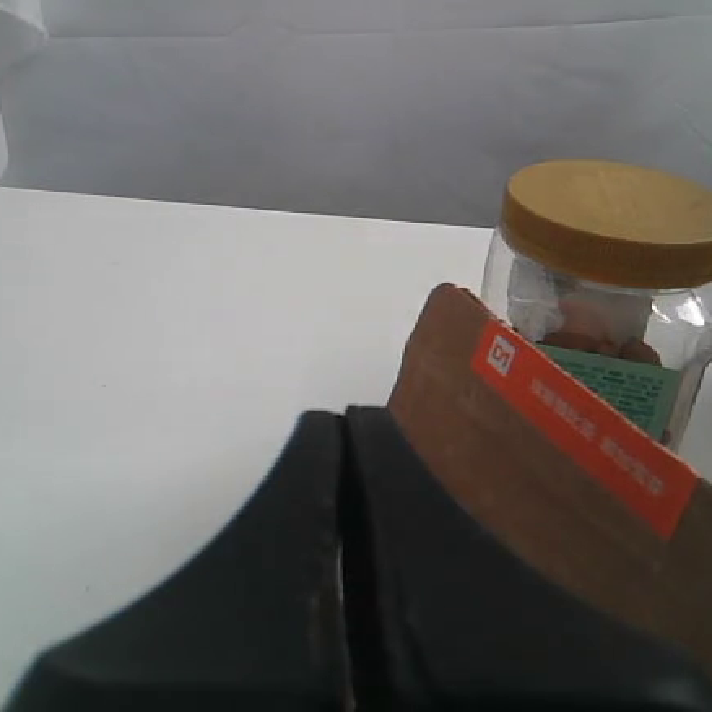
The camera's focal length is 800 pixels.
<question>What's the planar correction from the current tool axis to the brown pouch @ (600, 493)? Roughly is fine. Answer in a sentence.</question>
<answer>The gripper should go 8 cm to the right and 7 cm down.</answer>
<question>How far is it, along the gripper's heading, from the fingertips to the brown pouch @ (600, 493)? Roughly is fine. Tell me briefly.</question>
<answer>The brown pouch @ (600, 493): 10 cm.</answer>
